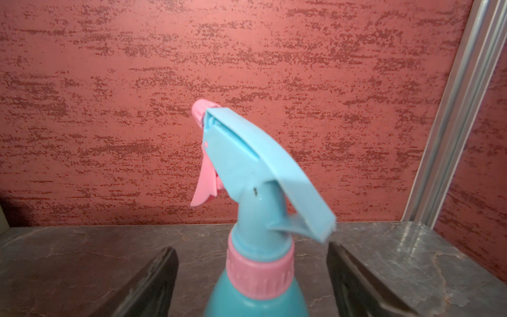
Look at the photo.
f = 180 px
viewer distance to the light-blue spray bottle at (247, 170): 7.1 cm
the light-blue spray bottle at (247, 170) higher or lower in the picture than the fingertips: higher
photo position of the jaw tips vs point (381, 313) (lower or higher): higher
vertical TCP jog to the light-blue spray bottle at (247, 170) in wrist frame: up 5.1 cm
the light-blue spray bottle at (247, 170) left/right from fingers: left 0.2 cm
